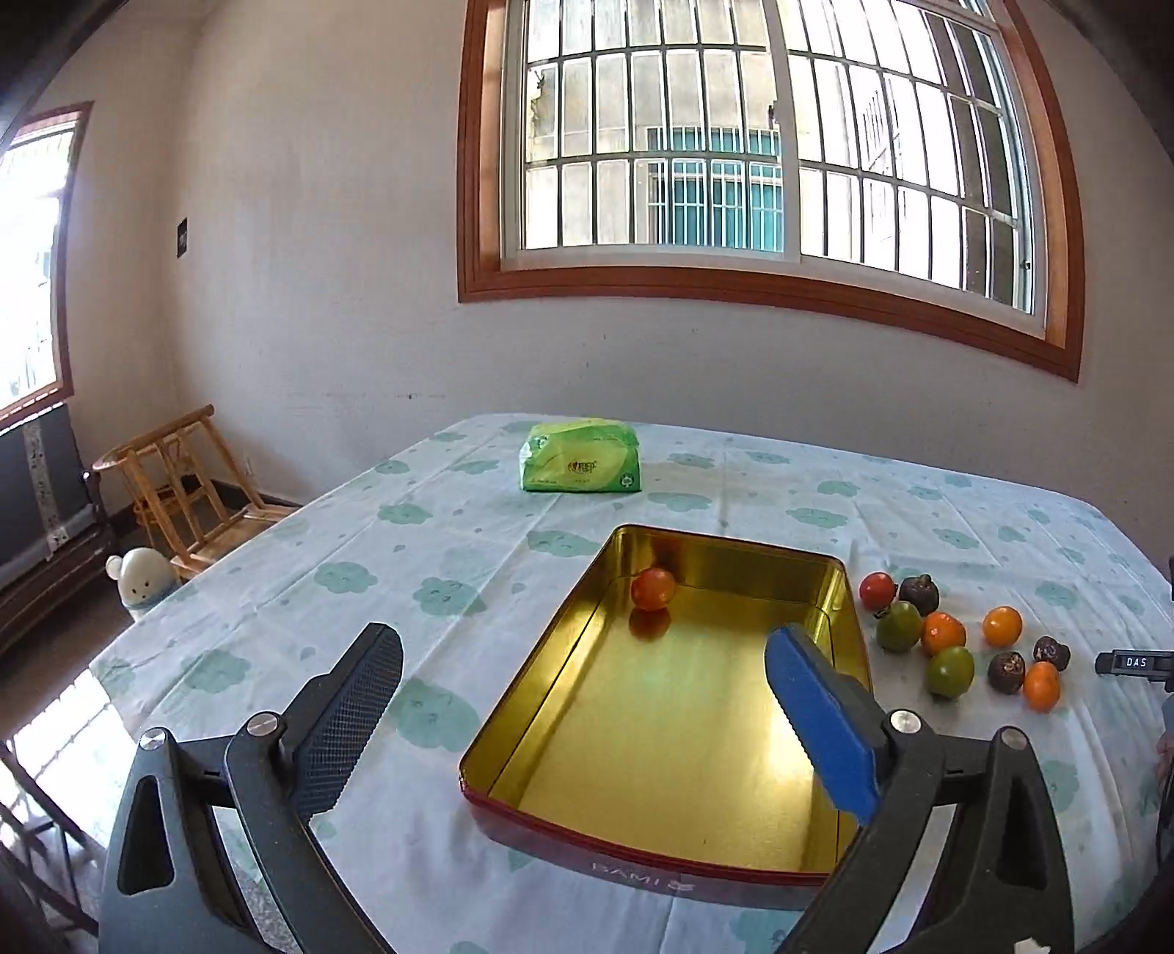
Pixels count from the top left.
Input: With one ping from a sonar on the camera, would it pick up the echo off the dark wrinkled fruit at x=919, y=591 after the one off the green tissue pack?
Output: No.
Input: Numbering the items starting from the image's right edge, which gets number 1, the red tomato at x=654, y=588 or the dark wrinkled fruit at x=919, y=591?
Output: The dark wrinkled fruit.
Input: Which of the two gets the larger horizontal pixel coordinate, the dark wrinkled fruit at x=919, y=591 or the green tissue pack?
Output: The dark wrinkled fruit.
